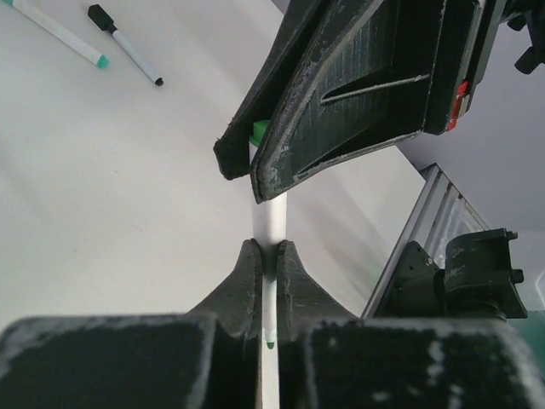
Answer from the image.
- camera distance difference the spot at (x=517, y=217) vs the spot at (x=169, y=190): 11.5 inches
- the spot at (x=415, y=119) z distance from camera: 5.7 inches
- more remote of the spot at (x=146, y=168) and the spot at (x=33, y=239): the spot at (x=146, y=168)
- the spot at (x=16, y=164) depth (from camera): 11.3 inches
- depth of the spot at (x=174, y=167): 14.4 inches
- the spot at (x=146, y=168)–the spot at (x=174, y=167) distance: 1.1 inches
